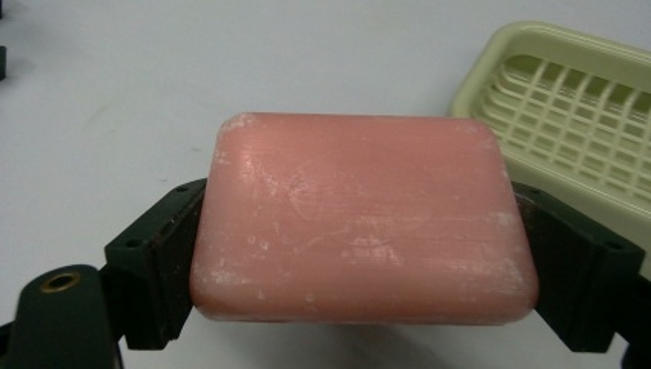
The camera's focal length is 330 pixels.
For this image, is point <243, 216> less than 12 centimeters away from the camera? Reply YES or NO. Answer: YES
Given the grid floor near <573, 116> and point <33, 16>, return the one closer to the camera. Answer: The grid floor near <573, 116> is closer.
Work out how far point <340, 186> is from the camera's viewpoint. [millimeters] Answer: Somewhere near 76 millimeters.
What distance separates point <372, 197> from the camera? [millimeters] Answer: About 75 millimeters.
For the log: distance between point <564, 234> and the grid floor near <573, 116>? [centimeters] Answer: They're about 10.7 centimeters apart.
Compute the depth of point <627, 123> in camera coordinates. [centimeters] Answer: Estimated at 14.5 centimeters.
